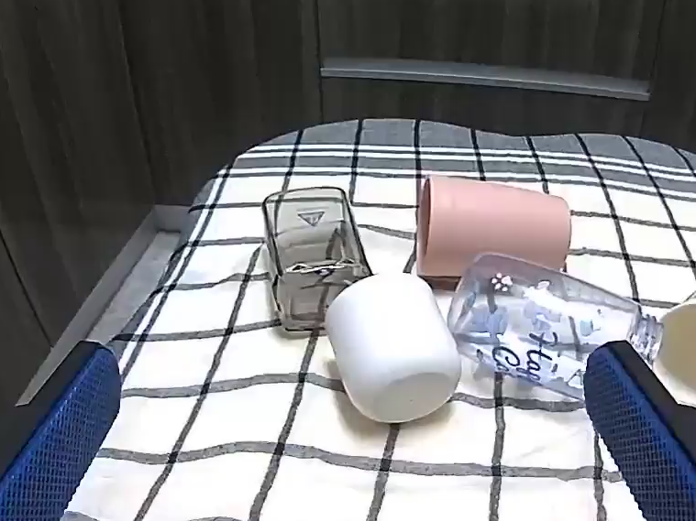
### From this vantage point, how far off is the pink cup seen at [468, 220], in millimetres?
375 millimetres

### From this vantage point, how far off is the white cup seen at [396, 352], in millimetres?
278 millimetres

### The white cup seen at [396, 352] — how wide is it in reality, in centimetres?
6.2 centimetres

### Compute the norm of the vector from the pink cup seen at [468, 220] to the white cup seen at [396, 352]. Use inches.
5.0 inches

